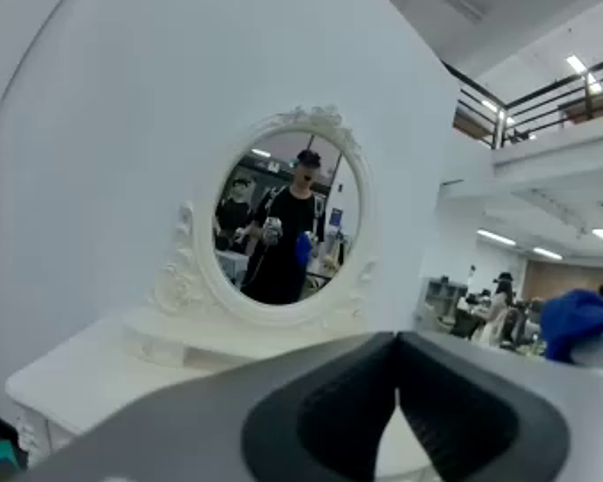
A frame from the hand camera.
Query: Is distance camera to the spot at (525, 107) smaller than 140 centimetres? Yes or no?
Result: No.
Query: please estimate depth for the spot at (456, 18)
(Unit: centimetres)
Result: 322.6 centimetres.
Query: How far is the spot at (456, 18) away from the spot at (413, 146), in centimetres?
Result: 479.7 centimetres.
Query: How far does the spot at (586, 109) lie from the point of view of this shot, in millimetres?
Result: 1510 millimetres.
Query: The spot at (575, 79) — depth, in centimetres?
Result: 158.1 centimetres.
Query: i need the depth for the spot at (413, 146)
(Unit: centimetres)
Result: 90.6 centimetres.
